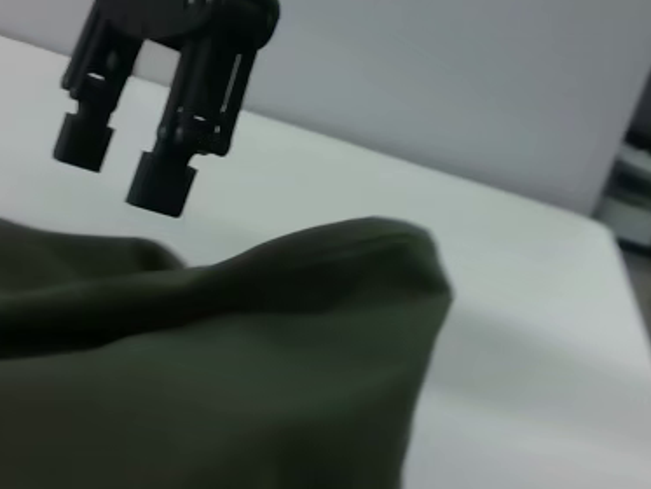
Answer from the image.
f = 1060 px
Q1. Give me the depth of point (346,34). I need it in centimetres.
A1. 82.2 centimetres

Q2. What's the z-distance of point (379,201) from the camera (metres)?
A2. 0.735 metres

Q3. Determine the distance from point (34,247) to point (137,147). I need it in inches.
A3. 10.5 inches

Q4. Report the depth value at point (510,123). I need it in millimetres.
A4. 832 millimetres

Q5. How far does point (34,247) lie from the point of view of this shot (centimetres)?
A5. 43.3 centimetres

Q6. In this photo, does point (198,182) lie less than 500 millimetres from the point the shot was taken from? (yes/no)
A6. no

